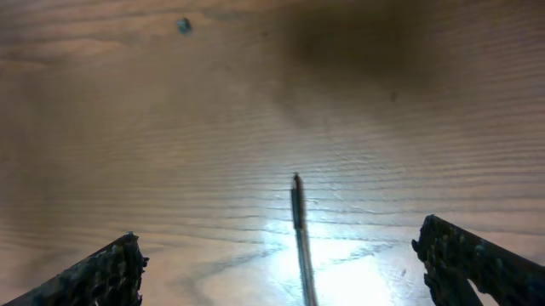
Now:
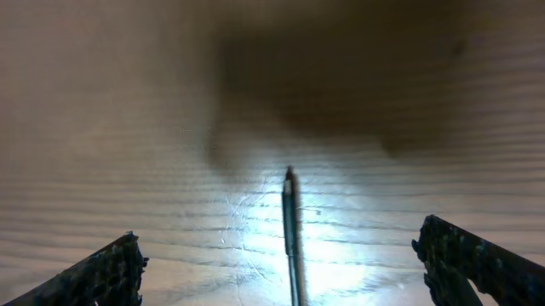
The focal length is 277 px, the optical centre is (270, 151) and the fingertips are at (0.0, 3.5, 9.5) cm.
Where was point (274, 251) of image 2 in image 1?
[287, 231]
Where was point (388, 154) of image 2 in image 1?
[359, 162]
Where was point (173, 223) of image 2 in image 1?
[219, 213]
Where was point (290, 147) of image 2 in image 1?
[295, 159]
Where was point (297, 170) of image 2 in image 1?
[300, 174]
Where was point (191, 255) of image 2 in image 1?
[231, 236]
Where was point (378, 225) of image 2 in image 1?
[356, 210]
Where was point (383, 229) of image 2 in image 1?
[359, 213]
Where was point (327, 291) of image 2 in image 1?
[325, 260]
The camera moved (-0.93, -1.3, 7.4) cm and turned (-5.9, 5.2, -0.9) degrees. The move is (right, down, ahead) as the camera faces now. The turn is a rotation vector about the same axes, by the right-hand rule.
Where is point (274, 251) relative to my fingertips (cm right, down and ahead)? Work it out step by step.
In image 1: (287, 231)
Lens distortion: small
Without the rotation = (287, 231) rotated by (5.9, -5.2, 0.9) degrees = (261, 201)
Shift in y = 201 - 251 = -50 px
Pixels from centre = 201 - 151 = 50 px
Depth = (focal length · move down - pixels from centre · move ahead) / shift = (277 · (-1.3) - 50 · 7.4) / (-50) = (-360.1 - 370) / (-50) = -730.1 / (-50) = 14.6 cm
Right of the camera = (x - centre x) · depth / focal length = (274 - 270) · 14.6 / 277 = 0.2 cm
Down from the camera = (y - centre y) · depth / focal length = (251 - 151) · 14.6 / 277 = 5.3 cm
Offset = (right, down, depth) - fingertips = (0.2, 5.3, 14.6) - (0.0, 3.5, 9.5) = (0.2, 1.8, 5.1) cm
If I closed now, would that point be between the fingertips? no
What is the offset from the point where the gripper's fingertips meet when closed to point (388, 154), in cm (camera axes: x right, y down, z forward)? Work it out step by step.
In image 1: (359, 162)
Lens distortion: small
Without the rotation = (359, 162) rotated by (5.9, -5.2, 0.9) degrees = (332, 135)
Shift in x = 332 - 388 = -56 px
Pixels from centre = 332 - 270 = 62 px
Depth = (focal length · move right - pixels from centre · move ahead) / shift = (277 · (-0.93) - 62 · 7.4) / (-56) = (-257.61 - 458.8) / (-56) = -716.41 / (-56) = 12.8 cm
Right of the camera = (x - centre x) · depth / focal length = (388 - 270) · 12.8 / 277 = 5.5 cm
Down from the camera = (y - centre y) · depth / focal length = (154 - 151) · 12.8 / 277 = 0.1 cm
Offset = (right, down, depth) - fingertips = (5.5, 0.1, 12.8) - (0.0, 3.5, 9.5) = (5.5, -3.4, 3.3) cm
If I closed now, would that point be between the fingertips? no
